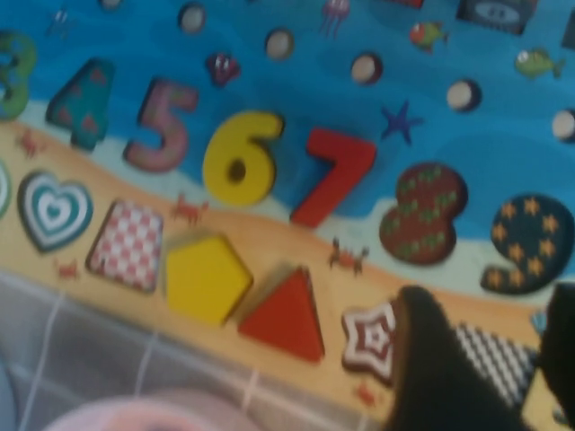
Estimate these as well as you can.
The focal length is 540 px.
> Distance of the spot at pixel (x=85, y=120) from camera < 0.13 m? True or false?
False.
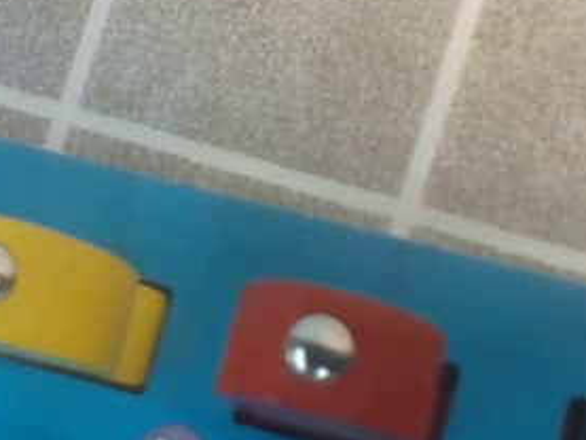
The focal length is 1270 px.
> Distance of the spot at pixel (x=445, y=428) from camera < 0.07 m? True or false?
False.
